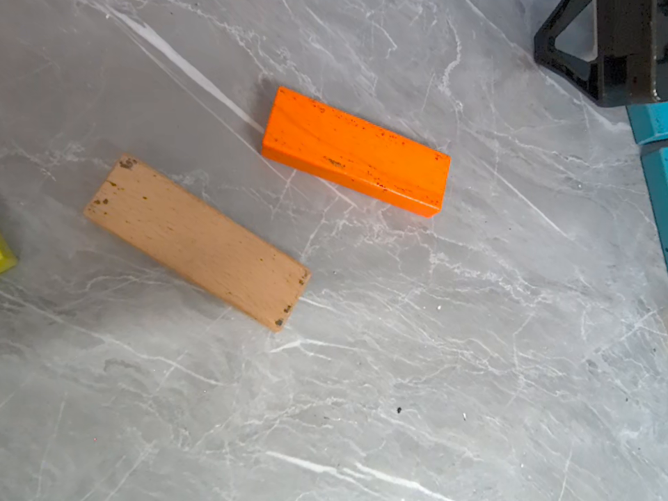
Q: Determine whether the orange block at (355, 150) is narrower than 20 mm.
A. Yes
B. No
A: B. No
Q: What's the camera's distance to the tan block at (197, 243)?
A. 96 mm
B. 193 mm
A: B. 193 mm
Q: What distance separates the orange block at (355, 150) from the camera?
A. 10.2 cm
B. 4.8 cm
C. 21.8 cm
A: C. 21.8 cm
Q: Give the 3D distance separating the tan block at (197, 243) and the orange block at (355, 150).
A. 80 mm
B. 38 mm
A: A. 80 mm
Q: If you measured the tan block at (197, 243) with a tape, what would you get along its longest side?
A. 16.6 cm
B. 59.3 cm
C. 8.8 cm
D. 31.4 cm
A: C. 8.8 cm
